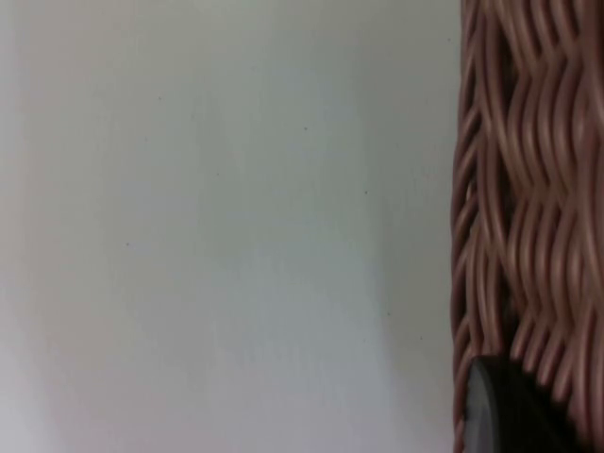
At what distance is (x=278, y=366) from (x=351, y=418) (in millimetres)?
45

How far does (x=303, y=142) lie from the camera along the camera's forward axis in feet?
0.843

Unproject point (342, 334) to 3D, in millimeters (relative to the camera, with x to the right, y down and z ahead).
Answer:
(17, 45, 266)

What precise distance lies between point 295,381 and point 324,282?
4.6cm

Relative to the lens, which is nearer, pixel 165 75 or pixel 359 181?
pixel 165 75

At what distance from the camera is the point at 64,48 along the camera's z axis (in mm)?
220

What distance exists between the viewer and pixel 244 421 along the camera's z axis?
248 millimetres

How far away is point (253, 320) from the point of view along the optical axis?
0.819 feet

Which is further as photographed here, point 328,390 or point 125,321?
point 328,390

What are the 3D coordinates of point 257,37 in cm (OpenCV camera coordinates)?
(-2.1, -8.6, 24.9)

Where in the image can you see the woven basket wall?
(528, 189)

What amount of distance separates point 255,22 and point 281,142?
5.2 centimetres

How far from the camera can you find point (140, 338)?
0.758ft

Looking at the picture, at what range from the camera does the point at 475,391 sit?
12.5 cm

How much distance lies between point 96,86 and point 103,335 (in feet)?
0.315

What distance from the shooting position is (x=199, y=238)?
240 mm

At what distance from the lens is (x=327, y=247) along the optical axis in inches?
10.33

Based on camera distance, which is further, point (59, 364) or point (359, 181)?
point (359, 181)
